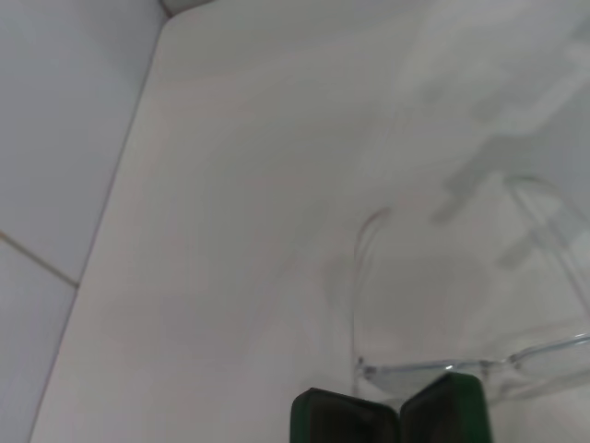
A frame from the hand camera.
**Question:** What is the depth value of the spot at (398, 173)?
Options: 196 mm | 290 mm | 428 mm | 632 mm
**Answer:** 428 mm

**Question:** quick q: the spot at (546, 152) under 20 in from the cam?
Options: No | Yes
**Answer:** Yes

